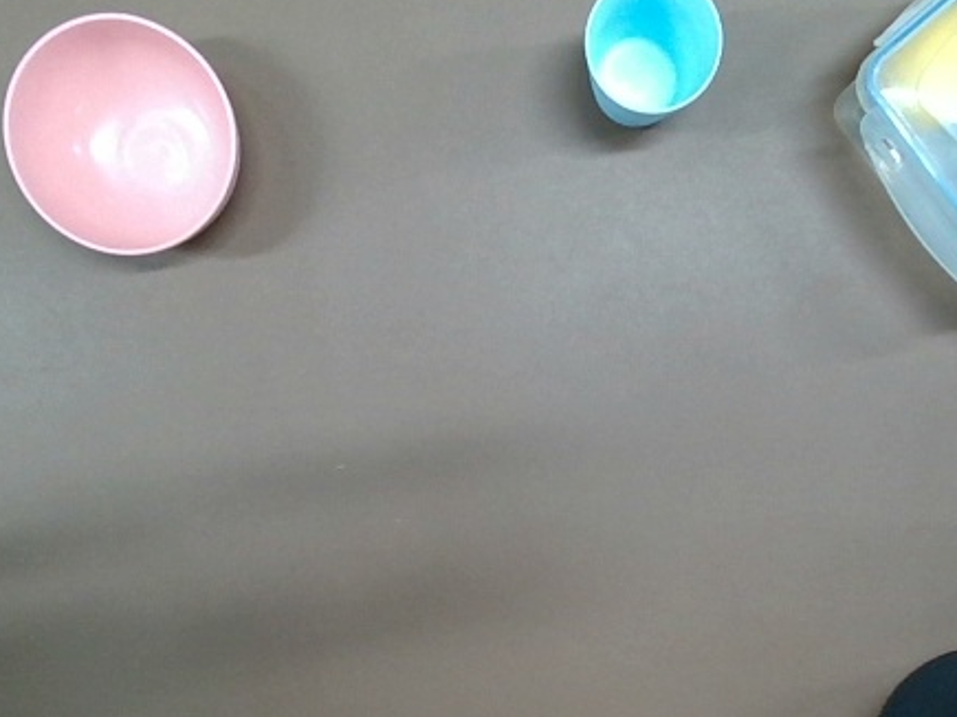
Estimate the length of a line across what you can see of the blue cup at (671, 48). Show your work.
Physical size: about 8.3 cm
Edge pixels: (586, 48), (720, 48)
Size in pixels = 720 - 586 = 134 px
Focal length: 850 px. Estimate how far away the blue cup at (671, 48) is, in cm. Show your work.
Depth = focal length * physical size / size in pixels = 850 * 8.3 / 134 = 52.6 cm
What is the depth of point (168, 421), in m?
0.578
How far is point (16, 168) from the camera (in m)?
0.504
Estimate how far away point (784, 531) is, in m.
0.601
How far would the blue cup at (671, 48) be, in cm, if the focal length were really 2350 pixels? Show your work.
Depth = focal length * physical size / size in pixels = 2350 * 8.3 / 134 = 145.6 cm
